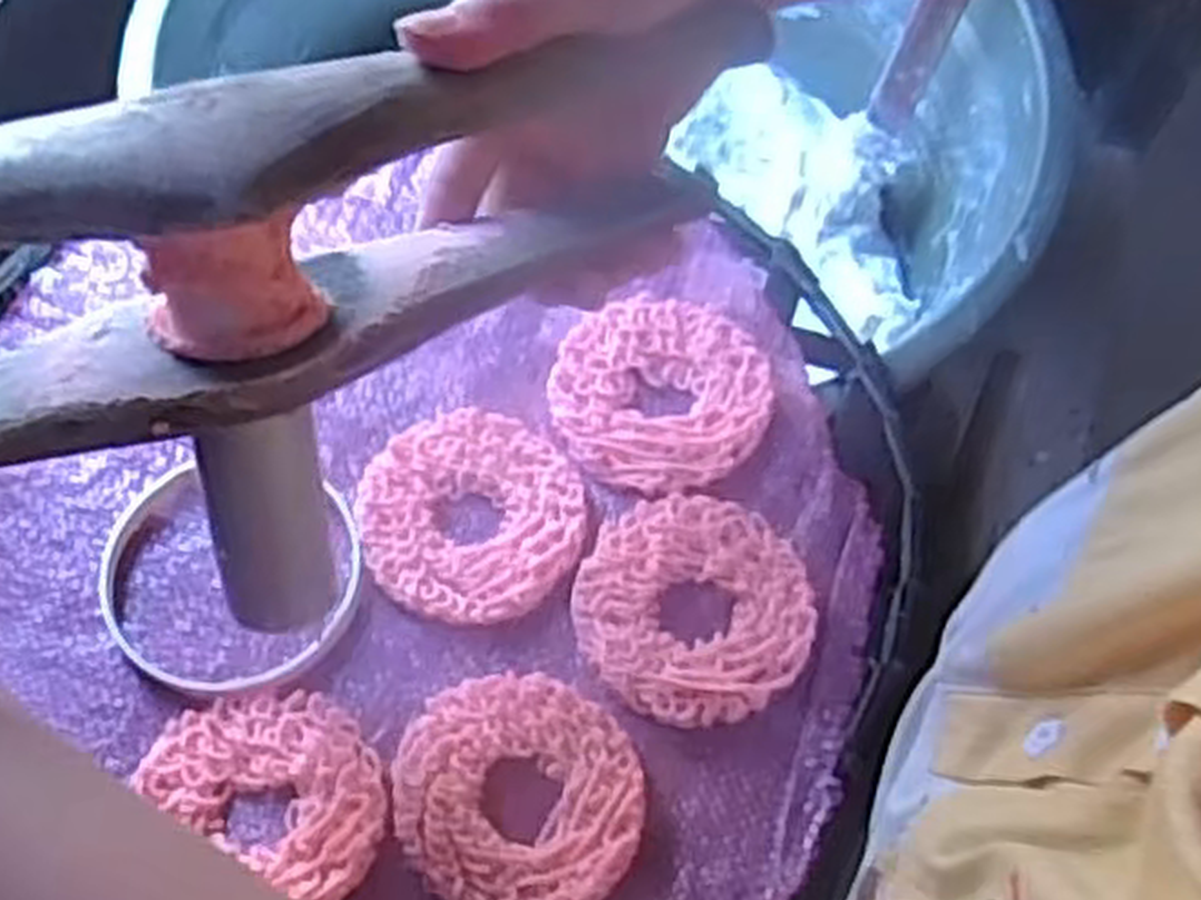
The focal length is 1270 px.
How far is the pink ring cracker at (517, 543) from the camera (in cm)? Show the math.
Endpoints: (354, 512), (591, 512)
Physical size: about 8.4 cm
Size in pixels = 591 - 354 = 237 px
Depth = focal length * physical size / size in pixels = 1270 * 8.4 / 237 = 45.0 cm
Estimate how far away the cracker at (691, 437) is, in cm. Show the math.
Endpoints: (546, 394), (777, 396)
Physical size: about 8.5 cm
Size in pixels = sqrt((777 - 546)^2 + (396 - 394)^2) = 231 px
Depth = focal length * physical size / size in pixels = 1270 * 8.5 / 231 = 46.7 cm
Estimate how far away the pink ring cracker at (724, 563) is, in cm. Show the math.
Endpoints: (569, 609), (818, 611)
Physical size: about 8.4 cm
Size in pixels = sqrt((818 - 569)^2 + (611 - 609)^2) = 249 px
Depth = focal length * physical size / size in pixels = 1270 * 8.4 / 249 = 42.8 cm
